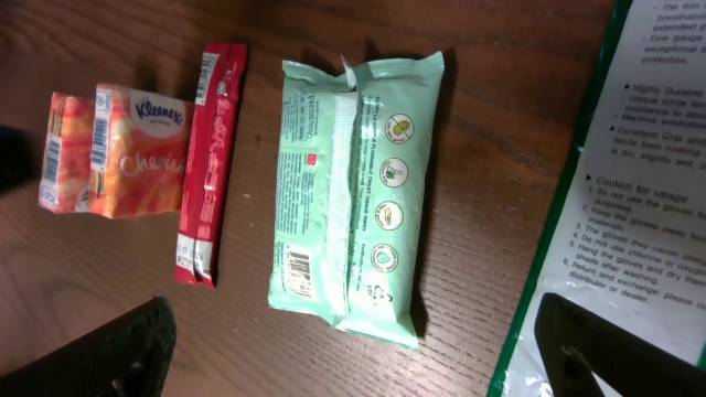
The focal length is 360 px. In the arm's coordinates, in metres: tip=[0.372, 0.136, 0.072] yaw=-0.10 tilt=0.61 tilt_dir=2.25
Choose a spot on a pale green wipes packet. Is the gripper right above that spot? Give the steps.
Pale green wipes packet: pixel (351, 167)
Spot straight below the gripper: (427, 270)
Offset right in the picture ≈ -0.030 m
Offset up in the picture ≈ 0.048 m
Picture right, in the arm's axes = (cos(yaw), sin(yaw)) = (cos(-0.10), sin(-0.10)) = (0.995, -0.100)
Picture up, in the arm's axes = (-sin(yaw), cos(yaw)) = (0.100, 0.995)
Move = offset right × picture right + offset up × picture up = -0.030 × (0.995, -0.100) + 0.048 × (0.100, 0.995) = (-0.025, 0.051) m
Target = tip + move = (0.372, 0.136) + (-0.025, 0.051) = (0.347, 0.187) m
Distance to move = √((-0.025)² + 0.051²) = 0.057 m
Lined up (within 0.02 m)? 0.057 ≥ 0.02, so no
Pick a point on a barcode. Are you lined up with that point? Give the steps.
Barcode: pixel (298, 263)
Spot straight below the gripper: (427, 270)
Offset right in the picture ≈ -0.060 m
Offset up in the picture ≈ 0.001 m
Picture right, in the arm's axes = (cos(yaw), sin(yaw)) = (cos(-0.10), sin(-0.10)) = (0.995, -0.100)
Picture up, in the arm's axes = (-sin(yaw), cos(yaw)) = (0.100, 0.995)
Move = offset right × picture right + offset up × picture up = -0.060 × (0.995, -0.100) + 0.001 × (0.100, 0.995) = (-0.060, 0.007) m
Target = tip + move = (0.372, 0.136) + (-0.060, 0.007) = (0.312, 0.143) m
Distance to move = √((-0.060)² + 0.007²) = 0.060 m
Lined up (within 0.02 m)? 0.060 ≥ 0.02, so no
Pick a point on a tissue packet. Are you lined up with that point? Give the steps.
Tissue packet: pixel (143, 119)
Spot straight below the gripper: (427, 270)
Offset right in the picture ≈ -0.151 m
Offset up in the picture ≈ 0.077 m
Picture right, in the arm's axes = (cos(yaw), sin(yaw)) = (cos(-0.10), sin(-0.10)) = (0.995, -0.100)
Picture up, in the arm's axes = (-sin(yaw), cos(yaw)) = (0.100, 0.995)
Move = offset right × picture right + offset up × picture up = -0.151 × (0.995, -0.100) + 0.077 × (0.100, 0.995) = (-0.143, 0.092) m
Target = tip + move = (0.372, 0.136) + (-0.143, 0.092) = (0.229, 0.228) m
Distance to move = √((-0.143)² + 0.092²) = 0.170 m
Lined up (within 0.02 m)? 0.170 ≥ 0.02, so no
